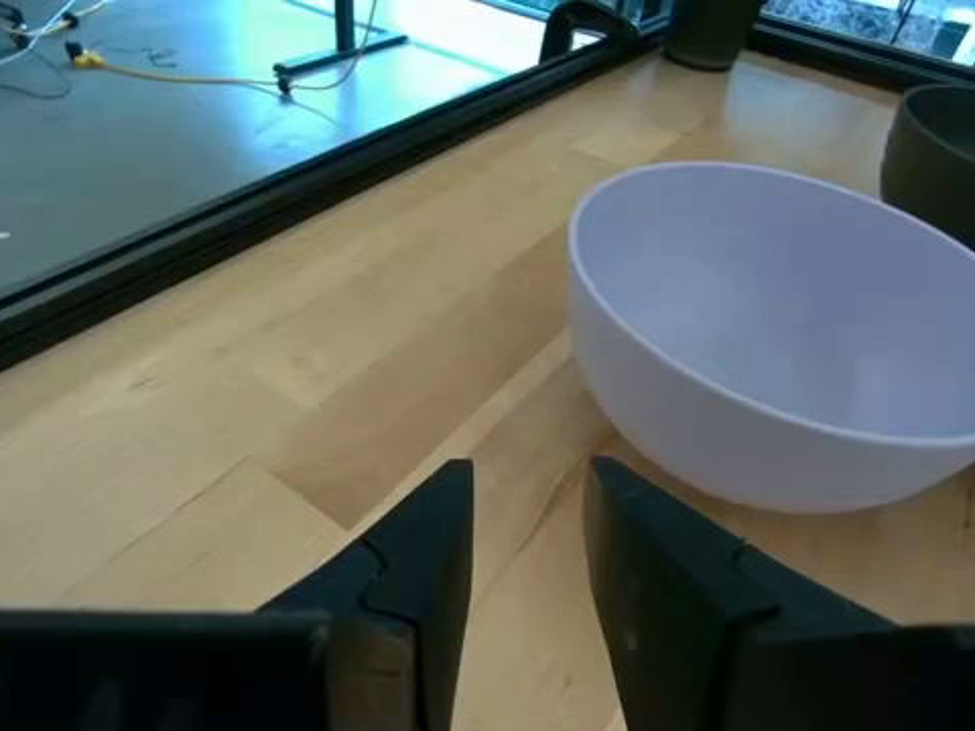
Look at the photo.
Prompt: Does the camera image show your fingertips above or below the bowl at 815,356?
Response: The fingertips appear below the bowl at 815,356 in the camera image.

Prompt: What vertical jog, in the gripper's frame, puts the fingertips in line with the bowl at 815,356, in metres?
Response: In the end effector's frame, the vertical correction needed to align with the bowl at 815,356 is 0.032 meters down.

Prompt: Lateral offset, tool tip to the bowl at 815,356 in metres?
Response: About 0.133 meters to the right, I think.

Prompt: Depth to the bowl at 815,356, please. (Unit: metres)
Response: The camera is 0.273 meters from the bowl at 815,356.

